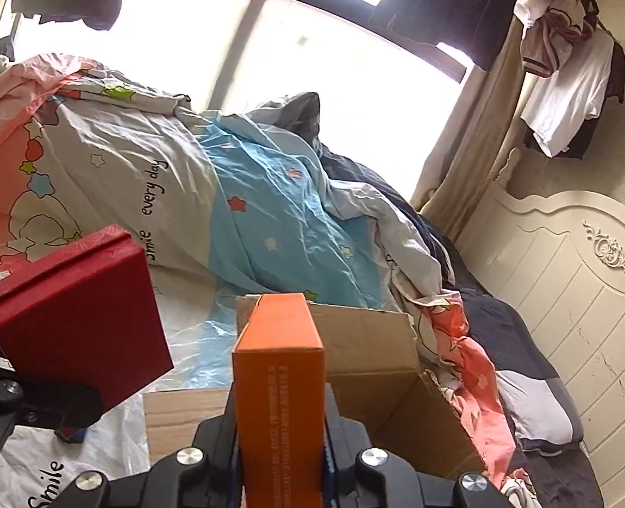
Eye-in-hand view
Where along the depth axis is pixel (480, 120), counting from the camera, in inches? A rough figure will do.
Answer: 51
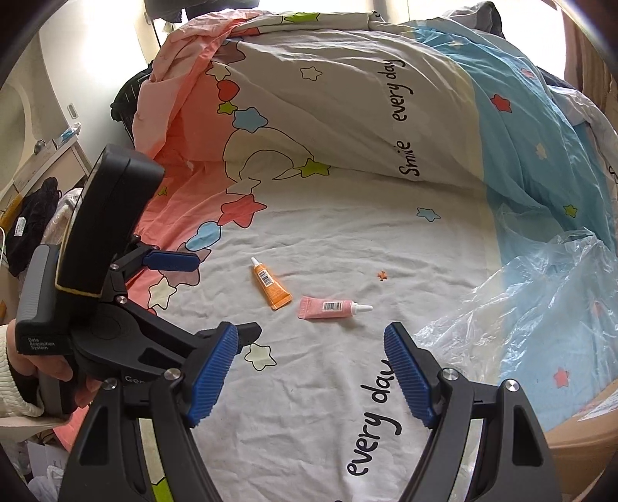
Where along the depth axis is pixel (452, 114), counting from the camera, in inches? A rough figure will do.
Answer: 9
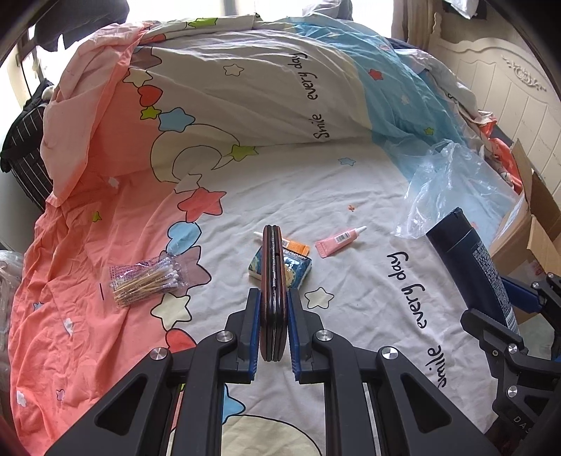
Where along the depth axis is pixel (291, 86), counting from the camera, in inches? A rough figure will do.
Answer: 13
